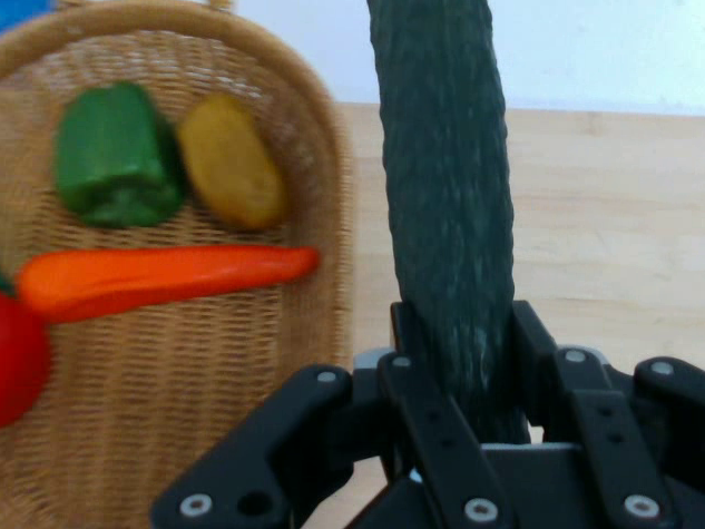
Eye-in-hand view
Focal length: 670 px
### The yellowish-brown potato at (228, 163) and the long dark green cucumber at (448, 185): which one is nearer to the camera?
long dark green cucumber

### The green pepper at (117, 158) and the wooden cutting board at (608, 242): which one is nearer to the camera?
green pepper

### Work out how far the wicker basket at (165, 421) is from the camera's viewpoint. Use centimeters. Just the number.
40.1

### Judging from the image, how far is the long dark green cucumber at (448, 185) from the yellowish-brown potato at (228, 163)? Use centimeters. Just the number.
25.3

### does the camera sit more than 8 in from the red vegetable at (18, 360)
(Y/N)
Y

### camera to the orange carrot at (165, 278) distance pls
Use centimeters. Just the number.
40.6

